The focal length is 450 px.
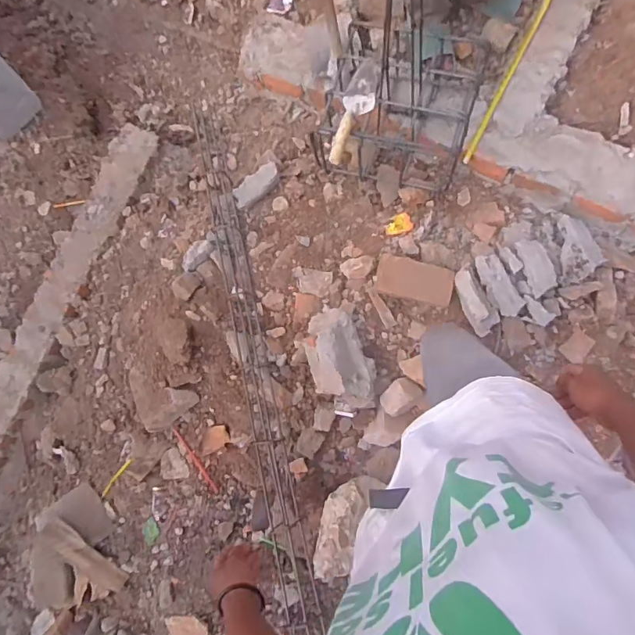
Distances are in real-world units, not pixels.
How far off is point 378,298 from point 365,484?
1.689ft

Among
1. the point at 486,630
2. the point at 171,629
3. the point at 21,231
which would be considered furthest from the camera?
the point at 21,231

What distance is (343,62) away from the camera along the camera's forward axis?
1.274 m

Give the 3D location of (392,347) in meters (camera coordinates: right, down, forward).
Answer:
(0.221, 0.089, 1.286)

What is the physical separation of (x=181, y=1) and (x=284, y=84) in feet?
2.003

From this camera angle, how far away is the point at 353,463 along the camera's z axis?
52.25 inches

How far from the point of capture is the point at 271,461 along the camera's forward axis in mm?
1251

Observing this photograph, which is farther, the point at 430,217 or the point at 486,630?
the point at 430,217

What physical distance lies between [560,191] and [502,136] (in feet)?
0.786

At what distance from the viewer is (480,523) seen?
0.279m

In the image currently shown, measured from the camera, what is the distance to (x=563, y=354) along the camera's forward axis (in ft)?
3.808

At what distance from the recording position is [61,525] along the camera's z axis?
1.289 metres

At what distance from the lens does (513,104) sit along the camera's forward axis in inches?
51.63

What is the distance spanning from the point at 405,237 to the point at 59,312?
1.168 metres

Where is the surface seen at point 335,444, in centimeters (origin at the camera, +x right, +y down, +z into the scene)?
(5.5, 38.4, 133.3)

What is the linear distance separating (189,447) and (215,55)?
1456 mm

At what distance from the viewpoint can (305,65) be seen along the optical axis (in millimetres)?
1501

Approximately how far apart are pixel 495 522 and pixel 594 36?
5.372ft

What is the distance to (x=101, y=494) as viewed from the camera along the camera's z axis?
1.406 meters

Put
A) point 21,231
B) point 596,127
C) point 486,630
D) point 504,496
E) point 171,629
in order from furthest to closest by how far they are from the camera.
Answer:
point 21,231
point 596,127
point 171,629
point 504,496
point 486,630

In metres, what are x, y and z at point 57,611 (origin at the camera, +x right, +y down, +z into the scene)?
(-0.800, 0.913, 1.404)

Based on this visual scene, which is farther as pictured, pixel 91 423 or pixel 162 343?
pixel 91 423

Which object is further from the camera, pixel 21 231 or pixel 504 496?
pixel 21 231
